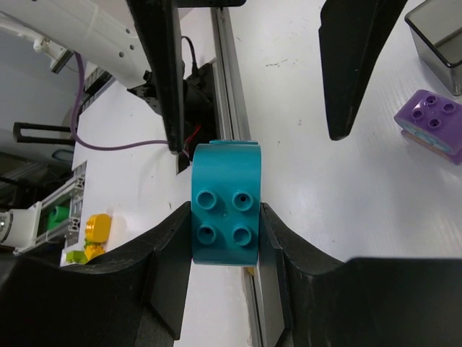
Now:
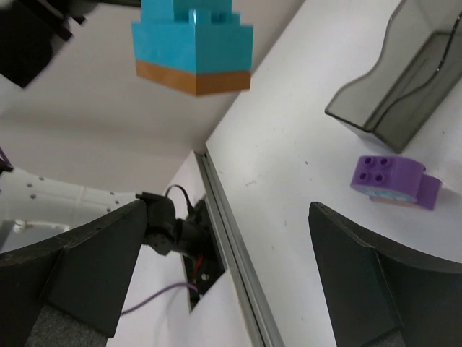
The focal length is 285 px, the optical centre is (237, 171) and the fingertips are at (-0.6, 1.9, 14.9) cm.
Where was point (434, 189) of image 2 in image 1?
out of view
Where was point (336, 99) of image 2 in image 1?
[424, 6]
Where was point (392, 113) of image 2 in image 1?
out of view
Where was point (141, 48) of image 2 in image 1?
out of view
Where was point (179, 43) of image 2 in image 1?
out of view
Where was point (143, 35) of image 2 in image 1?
out of view
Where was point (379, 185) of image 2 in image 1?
[428, 129]
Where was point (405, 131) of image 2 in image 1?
out of view
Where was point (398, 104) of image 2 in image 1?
out of view
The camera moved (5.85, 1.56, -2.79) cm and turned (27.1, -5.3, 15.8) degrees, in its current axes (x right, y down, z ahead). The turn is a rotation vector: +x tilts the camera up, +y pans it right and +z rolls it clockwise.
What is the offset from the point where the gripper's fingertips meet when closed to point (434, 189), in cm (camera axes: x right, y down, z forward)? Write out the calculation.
Match in image 1: out of view, so can't triangulate
Estimated depth ≈ 26.6 cm
Right of the camera ≈ 18.8 cm
Down from the camera ≈ 1.7 cm
From the fingertips = (right, down, depth) - fingertips = (18.8, 1.7, 26.6) - (-0.6, 1.9, 14.9) = (19.4, -0.2, 11.7) cm
Would the fingertips close on that exact spot? no
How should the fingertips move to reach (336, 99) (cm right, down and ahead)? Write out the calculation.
Match in image 1: (424, 6)
Lens distortion: small
Without the rotation = (424, 6) rotated by (-27.1, 5.3, -15.8) degrees = (398, 110)
Shift in x = 398 - 336 = 62 px
Pixels from centre = 398 - 237 = 161 px
Depth = (focal length × move right - pixels from centre × move ahead) / shift = (285 × 5.85 - 161 × (-2.79)) / 62 = (1667.25 - (-449.19)) / 62 = 2116.44 / 62 = 34.1 cm
Right of the camera = (x - centre x) × depth / focal length = (336 - 237) × 34.1 / 285 = 11.8 cm
Down from the camera = (y - centre y) × depth / focal length = (99 - 171) × 34.1 / 285 = -8.6 cm
From the fingertips = (right, down, depth) - fingertips = (11.8, -8.6, 34.1) - (-0.6, 1.9, 14.9) = (12.4, -10.5, 19.2) cm
Would the fingertips close on that exact spot? no
